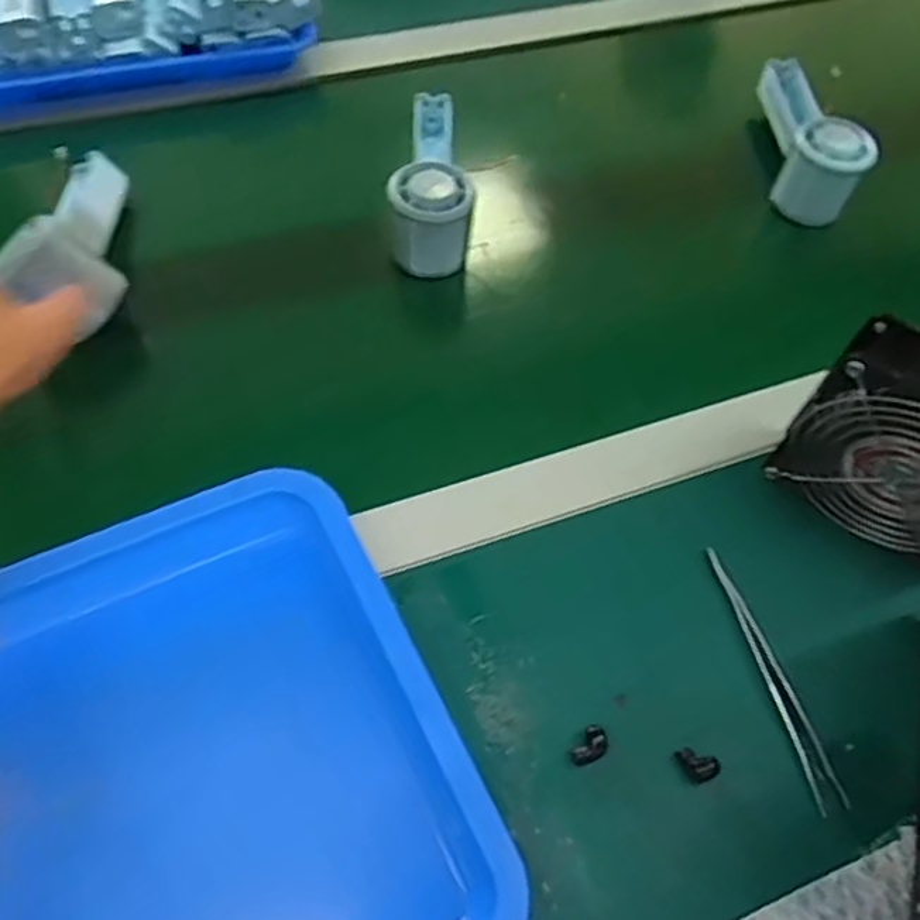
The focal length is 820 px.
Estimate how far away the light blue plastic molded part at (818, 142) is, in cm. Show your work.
Opposite edges: (796, 58), (796, 223)
True size ≈ 13.5 cm
Size in the image = 223 - 58 = 165 px
Distance = focal length × true size / size in the image = 820 × 13.5 / 165 = 67.1 cm
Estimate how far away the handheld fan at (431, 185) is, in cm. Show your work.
Opposite edges: (431, 93), (431, 278)
True size ≈ 13.5 cm
Size in the image = 278 - 93 = 185 px
Distance = focal length × true size / size in the image = 820 × 13.5 / 185 = 59.8 cm
